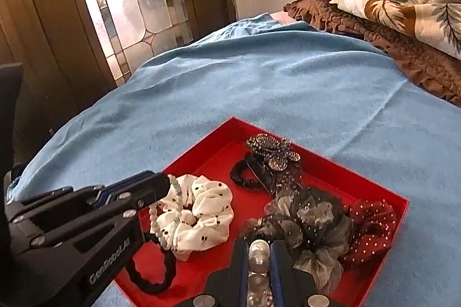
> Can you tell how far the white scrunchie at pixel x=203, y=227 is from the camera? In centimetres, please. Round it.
24 cm
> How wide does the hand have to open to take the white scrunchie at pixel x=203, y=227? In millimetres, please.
80 mm
